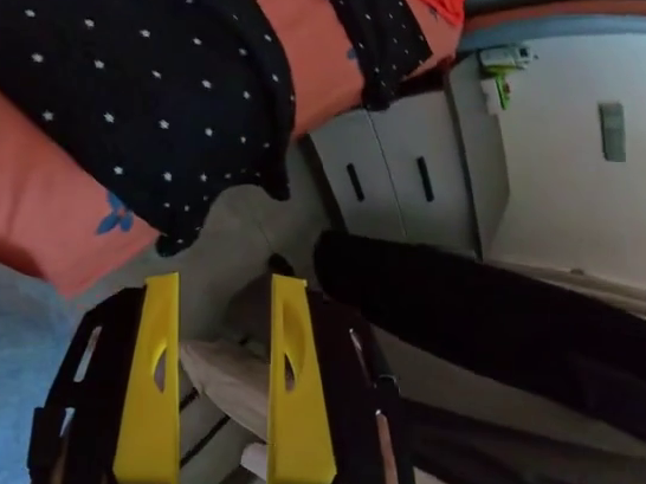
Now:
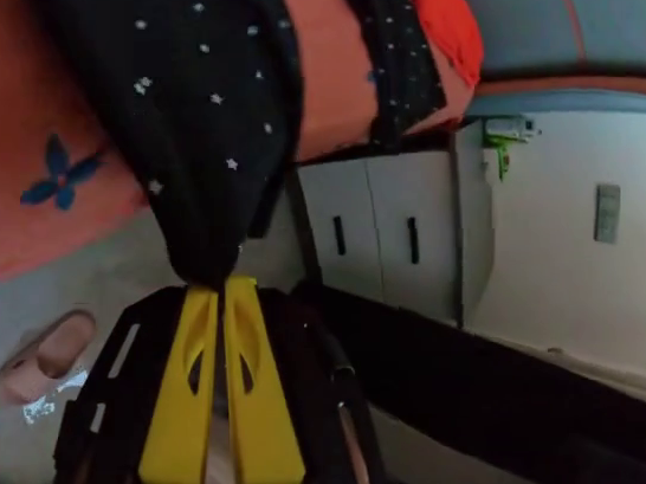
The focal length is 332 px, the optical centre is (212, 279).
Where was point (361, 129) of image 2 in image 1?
[353, 99]
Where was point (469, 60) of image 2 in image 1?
[451, 1]
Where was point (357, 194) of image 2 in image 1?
[366, 140]
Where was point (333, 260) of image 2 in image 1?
[353, 207]
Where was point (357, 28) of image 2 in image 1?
[334, 13]
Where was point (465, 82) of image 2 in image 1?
[450, 23]
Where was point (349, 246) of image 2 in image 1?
[366, 192]
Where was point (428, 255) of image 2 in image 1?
[442, 191]
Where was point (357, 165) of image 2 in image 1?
[360, 114]
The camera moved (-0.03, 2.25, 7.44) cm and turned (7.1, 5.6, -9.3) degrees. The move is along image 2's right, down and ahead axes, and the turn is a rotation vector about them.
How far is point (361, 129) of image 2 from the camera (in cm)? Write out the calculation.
In image 1: (353, 99)
Lens distortion: too large to triangulate
Depth: about 36.5 cm
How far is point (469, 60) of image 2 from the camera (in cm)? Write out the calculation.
In image 1: (451, 1)
Lens distortion: too large to triangulate
Depth: about 48.0 cm
